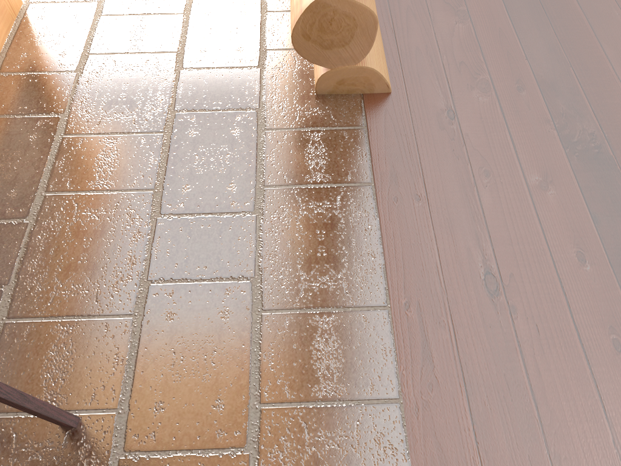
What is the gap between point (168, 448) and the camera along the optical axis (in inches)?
58.9

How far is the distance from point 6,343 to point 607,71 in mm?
2606

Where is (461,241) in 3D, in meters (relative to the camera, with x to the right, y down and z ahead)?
(0.53, 0.03, 1.89)

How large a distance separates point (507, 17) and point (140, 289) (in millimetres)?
2141

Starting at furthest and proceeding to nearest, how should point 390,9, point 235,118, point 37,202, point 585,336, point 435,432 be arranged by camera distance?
point 390,9 > point 235,118 > point 37,202 > point 585,336 > point 435,432

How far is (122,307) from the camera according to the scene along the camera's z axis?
5.72ft

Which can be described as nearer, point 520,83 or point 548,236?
point 548,236

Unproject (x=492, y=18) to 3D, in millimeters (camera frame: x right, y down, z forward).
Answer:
(886, -1046, 2624)

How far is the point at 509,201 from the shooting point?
1.98 meters

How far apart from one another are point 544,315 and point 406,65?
1279 millimetres

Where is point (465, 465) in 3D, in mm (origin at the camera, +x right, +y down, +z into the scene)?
(423, 635, 1469)

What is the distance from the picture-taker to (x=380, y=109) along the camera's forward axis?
2264 mm

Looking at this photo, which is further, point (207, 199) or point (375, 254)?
point (207, 199)

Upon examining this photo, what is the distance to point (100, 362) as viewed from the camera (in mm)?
1638

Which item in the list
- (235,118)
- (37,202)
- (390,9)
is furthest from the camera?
(390,9)

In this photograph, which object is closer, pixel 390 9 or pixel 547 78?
pixel 547 78

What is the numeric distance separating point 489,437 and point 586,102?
1.52 meters

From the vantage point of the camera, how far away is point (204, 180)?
2047 millimetres

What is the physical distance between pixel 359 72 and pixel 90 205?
3.89 feet

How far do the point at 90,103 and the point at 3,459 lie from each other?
143 cm

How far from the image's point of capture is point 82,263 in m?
1.84

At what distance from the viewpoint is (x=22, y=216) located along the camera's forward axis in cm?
195

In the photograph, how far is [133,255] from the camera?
1.86 meters
